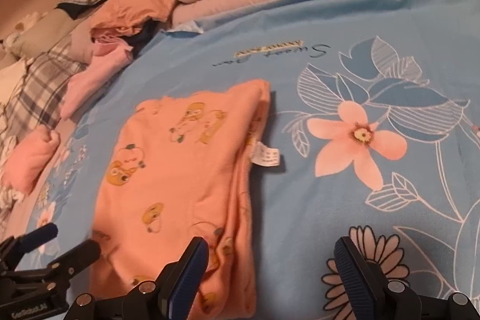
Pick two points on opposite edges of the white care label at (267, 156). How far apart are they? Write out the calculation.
Real size ≈ 2.2 cm
Endpoints: (252, 151), (279, 160)
Size in pixels = √((279 − 252)² + (160 − 151)²) = 28 px
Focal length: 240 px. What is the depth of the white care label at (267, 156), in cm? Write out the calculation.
Distance from the camera = focal length × real size / size in pixels = 240 × 2.2 / 28 = 18.9 cm
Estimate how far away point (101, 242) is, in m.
0.174
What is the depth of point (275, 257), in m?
0.152
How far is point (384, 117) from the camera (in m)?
0.189
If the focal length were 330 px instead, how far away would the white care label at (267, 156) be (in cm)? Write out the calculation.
Distance from the camera = focal length × real size / size in pixels = 330 × 2.2 / 28 = 25.9 cm
